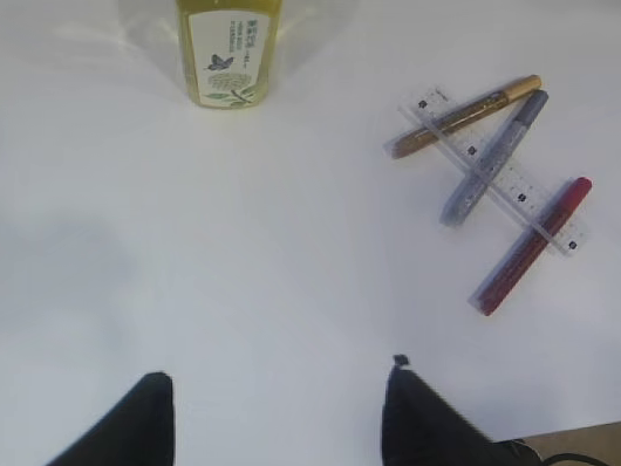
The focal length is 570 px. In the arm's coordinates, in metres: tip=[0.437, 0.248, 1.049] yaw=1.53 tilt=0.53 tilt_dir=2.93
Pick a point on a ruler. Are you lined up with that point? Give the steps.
Ruler: pixel (514, 191)
Where the gripper would land: (233, 369)
Error right in the picture ≈ 0.212 m
Error up in the picture ≈ 0.136 m
Picture right, in the arm's axes = (cos(yaw), sin(yaw)) = (cos(1.53), sin(1.53)) = (0.041, 0.999)
Picture up, in the arm's axes = (-sin(yaw), cos(yaw)) = (-0.999, 0.041)
Move = error right × picture right + error up × picture up = 0.212 × (0.041, 0.999) + 0.136 × (-0.999, 0.041) = (-0.127, 0.217) m
New position = tip + move = (0.437, 0.248) + (-0.127, 0.217) = (0.310, 0.465) m
Length of the move = √((-0.127)² + 0.217²) = 0.251 m
Lined up (within 0.02 m)? 0.251 ≥ 0.02, so no
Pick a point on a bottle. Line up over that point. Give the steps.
Bottle: pixel (227, 34)
Where the gripper would land: (233, 369)
Error right in the picture ≈ -0.011 m
Error up in the picture ≈ 0.189 m
Picture right, in the arm's axes = (cos(yaw), sin(yaw)) = (cos(1.53), sin(1.53)) = (0.041, 0.999)
Picture up, in the arm's axes = (-sin(yaw), cos(yaw)) = (-0.999, 0.041)
Move = error right × picture right + error up × picture up = -0.011 × (0.041, 0.999) + 0.189 × (-0.999, 0.041) = (-0.189, -0.003) m
New position = tip + move = (0.437, 0.248) + (-0.189, -0.003) = (0.248, 0.245) m
Length of the move = √((-0.189)² + (-0.003)²) = 0.189 m
Lined up before moving (within 0.02 m)? 0.189 ≥ 0.02, so no
